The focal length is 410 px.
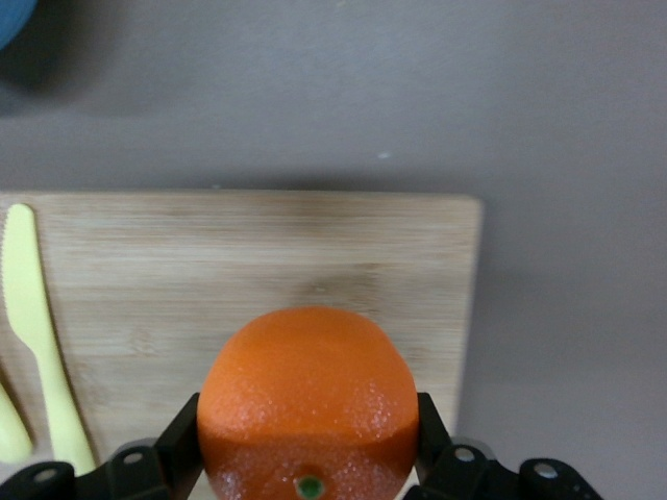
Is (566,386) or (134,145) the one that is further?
(566,386)

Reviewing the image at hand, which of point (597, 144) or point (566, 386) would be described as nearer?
point (597, 144)

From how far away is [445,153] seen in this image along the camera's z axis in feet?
0.681

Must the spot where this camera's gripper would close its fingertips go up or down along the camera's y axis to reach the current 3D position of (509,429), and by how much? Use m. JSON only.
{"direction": "down", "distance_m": 0.052}

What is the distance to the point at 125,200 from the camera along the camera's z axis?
198 mm

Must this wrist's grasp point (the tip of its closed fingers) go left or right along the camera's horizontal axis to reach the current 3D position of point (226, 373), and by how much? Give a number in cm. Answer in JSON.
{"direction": "left", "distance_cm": 2.4}

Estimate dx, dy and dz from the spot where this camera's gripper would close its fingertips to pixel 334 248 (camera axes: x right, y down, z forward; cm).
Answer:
(0.9, -6.5, 4.3)

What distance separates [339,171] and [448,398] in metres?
0.146

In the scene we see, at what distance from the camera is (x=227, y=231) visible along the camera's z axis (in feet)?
0.667

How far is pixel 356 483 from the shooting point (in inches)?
4.57

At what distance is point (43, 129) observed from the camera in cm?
19.7

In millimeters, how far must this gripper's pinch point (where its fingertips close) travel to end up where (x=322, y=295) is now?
65

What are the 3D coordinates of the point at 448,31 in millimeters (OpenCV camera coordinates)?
(53, -106, 191)

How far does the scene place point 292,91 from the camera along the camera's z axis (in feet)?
0.644

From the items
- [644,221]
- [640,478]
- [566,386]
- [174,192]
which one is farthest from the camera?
[640,478]

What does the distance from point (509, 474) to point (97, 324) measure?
8.16 inches

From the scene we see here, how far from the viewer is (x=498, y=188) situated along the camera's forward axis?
214mm

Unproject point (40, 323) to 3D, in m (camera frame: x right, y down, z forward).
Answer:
(-0.158, 0.037, 0.213)

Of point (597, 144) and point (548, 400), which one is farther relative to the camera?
point (548, 400)

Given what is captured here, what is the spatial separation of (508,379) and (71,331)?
0.838 ft

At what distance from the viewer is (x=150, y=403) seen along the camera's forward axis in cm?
23.2

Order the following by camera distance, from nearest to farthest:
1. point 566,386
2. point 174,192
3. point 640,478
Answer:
point 174,192
point 566,386
point 640,478

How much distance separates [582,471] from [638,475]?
0.132 feet

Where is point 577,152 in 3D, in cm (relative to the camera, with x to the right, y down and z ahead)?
(12.6, -5.3, 21.0)

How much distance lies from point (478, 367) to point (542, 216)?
0.320ft

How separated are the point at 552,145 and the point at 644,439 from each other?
0.695ft

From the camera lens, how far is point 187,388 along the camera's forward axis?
9.03 inches
